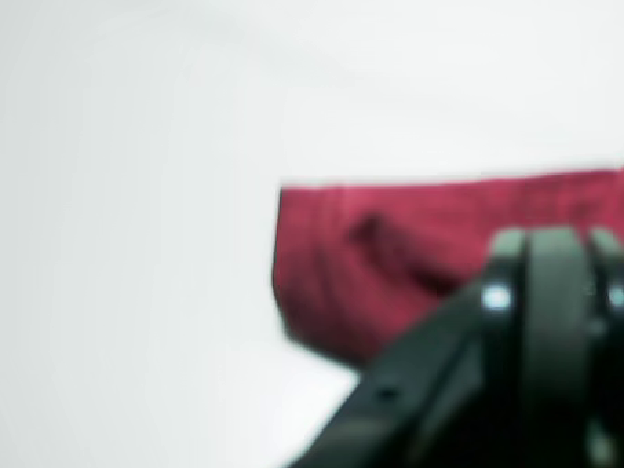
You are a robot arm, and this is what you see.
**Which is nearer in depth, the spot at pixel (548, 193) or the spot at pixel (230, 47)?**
the spot at pixel (548, 193)

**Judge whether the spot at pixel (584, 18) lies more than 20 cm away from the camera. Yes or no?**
yes

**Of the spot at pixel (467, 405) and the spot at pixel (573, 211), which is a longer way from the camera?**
the spot at pixel (573, 211)

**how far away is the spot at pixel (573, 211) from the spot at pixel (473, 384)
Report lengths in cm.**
14.5 cm

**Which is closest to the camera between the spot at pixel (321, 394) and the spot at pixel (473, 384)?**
the spot at pixel (473, 384)

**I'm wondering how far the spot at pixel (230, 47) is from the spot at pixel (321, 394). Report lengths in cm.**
16.6 cm

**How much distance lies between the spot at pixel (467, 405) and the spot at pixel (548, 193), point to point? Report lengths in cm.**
15.4 cm

